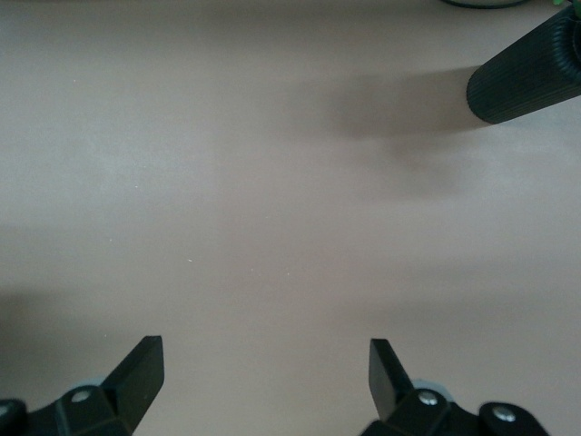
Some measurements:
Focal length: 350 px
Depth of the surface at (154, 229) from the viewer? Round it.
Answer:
roughly 56 centimeters
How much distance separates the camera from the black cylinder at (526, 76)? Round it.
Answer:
roughly 42 centimeters
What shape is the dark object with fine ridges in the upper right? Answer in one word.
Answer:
Cylinder
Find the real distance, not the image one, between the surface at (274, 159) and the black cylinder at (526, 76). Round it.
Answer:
roughly 35 centimeters
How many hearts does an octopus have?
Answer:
An octopus has three hearts.
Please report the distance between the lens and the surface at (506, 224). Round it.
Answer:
roughly 57 centimeters
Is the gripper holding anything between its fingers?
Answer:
No, nothing
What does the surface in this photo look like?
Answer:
It is a plain, smooth, pale greyish-beige surface with some soft shadows.
